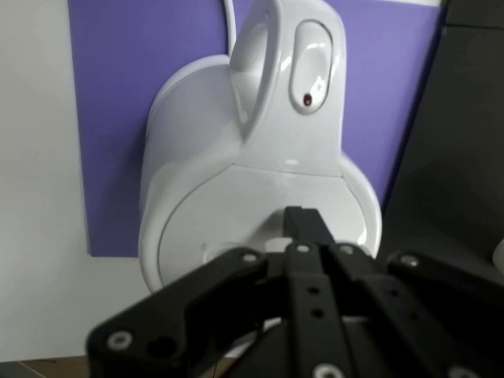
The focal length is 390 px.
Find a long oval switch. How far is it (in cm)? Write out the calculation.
Location: (313, 58)
Edges: (306, 114), (316, 22)
Apparent size = √((316 − 306)² + (114 − 22)²) = 93 px
Real size ≈ 3.8 cm
Distance from the camera = focal length × real size ÷ apparent size = 390 × 3.8 ÷ 93 = 15.9 cm
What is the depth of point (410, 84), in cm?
34.4
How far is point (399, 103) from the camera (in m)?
0.351
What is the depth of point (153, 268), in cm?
18.3
